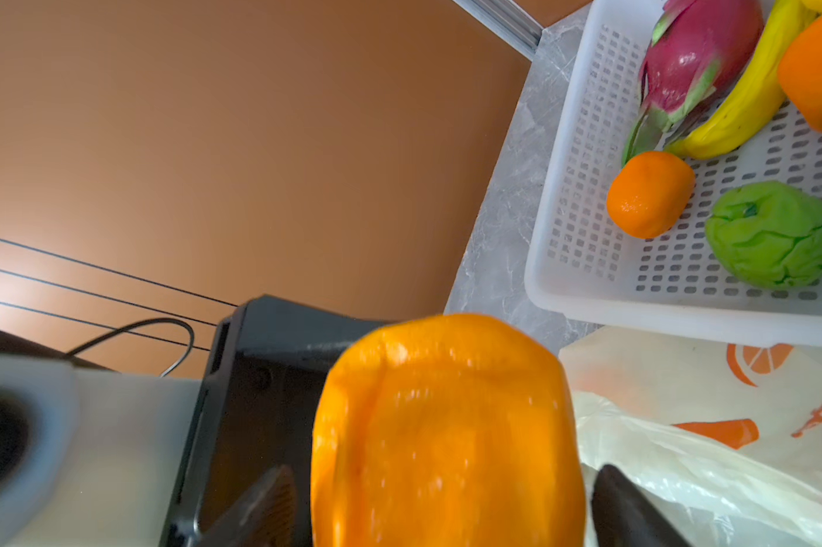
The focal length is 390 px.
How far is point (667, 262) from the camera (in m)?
0.367
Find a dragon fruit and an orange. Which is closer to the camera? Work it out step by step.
Dragon fruit: at (709, 27), depth ≈ 32.5 cm
Orange: at (448, 499), depth ≈ 8.0 cm
Compare the depths: 8.0 < 32.5
Answer: orange
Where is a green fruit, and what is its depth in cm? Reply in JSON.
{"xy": [776, 231], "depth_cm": 24.6}
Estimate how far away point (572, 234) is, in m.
0.388
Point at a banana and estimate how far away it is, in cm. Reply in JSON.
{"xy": [756, 97], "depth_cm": 31.4}
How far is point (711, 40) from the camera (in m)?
0.324
